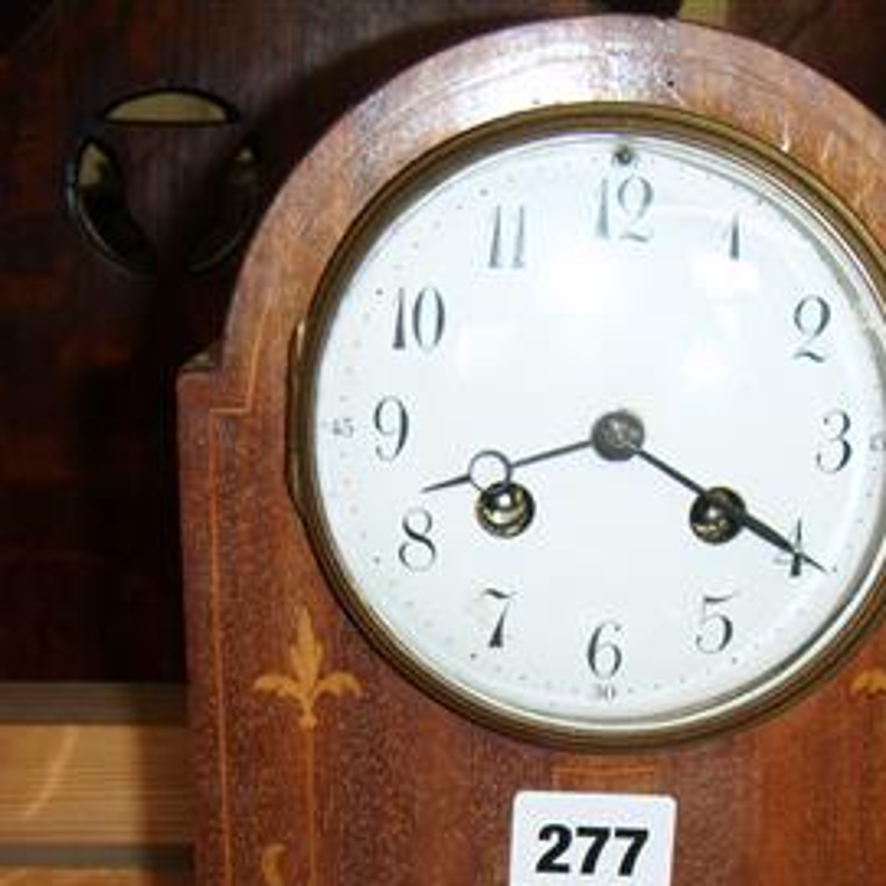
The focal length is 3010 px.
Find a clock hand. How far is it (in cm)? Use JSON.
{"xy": [707, 498], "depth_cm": 62.5}
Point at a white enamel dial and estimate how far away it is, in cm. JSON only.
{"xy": [609, 429], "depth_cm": 61.8}
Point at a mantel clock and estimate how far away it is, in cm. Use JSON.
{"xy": [599, 714], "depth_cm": 63.7}
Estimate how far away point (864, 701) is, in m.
0.643
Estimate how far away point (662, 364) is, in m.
0.617
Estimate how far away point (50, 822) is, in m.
0.823
